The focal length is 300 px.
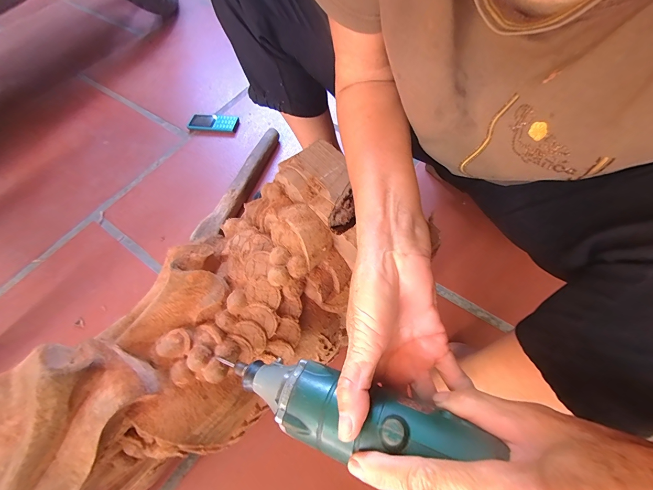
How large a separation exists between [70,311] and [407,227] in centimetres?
65.1

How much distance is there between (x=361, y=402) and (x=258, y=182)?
58.3 cm

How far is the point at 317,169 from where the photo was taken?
1.023 feet

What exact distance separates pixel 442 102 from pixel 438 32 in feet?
0.158

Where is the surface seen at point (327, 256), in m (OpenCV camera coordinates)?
(0.001, 0.011, 0.295)

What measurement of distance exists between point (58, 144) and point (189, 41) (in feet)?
1.857

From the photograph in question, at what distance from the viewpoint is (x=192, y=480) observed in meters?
0.426

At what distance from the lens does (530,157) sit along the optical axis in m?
0.197

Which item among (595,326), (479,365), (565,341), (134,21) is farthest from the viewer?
(134,21)

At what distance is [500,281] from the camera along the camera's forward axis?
54.8cm

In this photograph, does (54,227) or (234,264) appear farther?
(54,227)

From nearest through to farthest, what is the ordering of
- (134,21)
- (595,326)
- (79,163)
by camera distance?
(595,326) < (79,163) < (134,21)

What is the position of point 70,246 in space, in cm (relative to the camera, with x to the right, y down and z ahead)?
(-54.1, 0.4, 63.1)

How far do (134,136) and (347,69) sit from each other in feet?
2.490

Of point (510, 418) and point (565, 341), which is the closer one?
point (510, 418)

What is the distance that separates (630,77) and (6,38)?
1.713 meters

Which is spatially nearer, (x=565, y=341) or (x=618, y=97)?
(x=618, y=97)

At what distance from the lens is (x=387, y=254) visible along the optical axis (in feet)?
0.704

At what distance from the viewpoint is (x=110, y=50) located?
1058 millimetres

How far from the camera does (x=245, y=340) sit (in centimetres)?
28.3

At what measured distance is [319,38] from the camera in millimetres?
337

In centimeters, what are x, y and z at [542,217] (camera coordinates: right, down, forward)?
(20.0, -2.5, 27.7)

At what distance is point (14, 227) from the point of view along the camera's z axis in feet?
2.244
